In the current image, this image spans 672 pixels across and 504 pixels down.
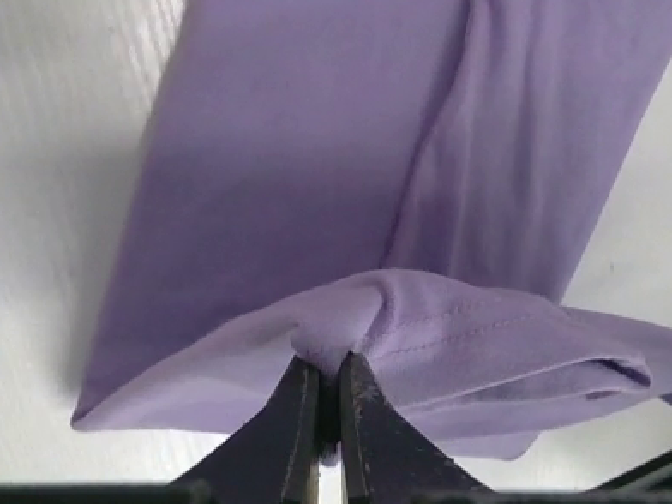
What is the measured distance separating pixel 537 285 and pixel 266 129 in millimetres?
158

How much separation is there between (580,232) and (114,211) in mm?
215

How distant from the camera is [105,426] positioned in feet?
0.859

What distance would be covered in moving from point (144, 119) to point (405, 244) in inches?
4.61

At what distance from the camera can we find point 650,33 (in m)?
0.297

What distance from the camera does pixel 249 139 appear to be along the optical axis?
25.3cm

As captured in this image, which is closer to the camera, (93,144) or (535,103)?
(93,144)

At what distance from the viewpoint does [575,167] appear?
310 mm

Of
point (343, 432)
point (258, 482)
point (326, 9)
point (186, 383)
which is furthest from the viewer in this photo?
point (326, 9)

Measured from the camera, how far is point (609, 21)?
288mm

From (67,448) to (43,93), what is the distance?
144mm

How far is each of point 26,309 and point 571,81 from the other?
0.789 ft

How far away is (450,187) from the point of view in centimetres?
28.9

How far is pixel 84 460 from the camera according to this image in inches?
11.03

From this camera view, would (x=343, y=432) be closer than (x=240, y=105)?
Yes

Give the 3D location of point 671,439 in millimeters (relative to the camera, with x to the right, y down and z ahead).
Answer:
(226, 127, 446)

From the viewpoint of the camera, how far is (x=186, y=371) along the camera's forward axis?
207mm

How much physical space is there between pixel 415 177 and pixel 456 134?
0.080 feet

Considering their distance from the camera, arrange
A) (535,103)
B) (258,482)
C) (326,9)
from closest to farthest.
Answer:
(258,482) → (326,9) → (535,103)

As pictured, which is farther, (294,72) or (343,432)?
(294,72)

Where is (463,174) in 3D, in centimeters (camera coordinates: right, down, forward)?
(5.4, -3.3, 28.9)

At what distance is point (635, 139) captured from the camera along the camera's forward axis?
0.334 m

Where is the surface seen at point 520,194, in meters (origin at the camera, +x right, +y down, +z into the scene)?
(0.082, -0.025, 0.305)
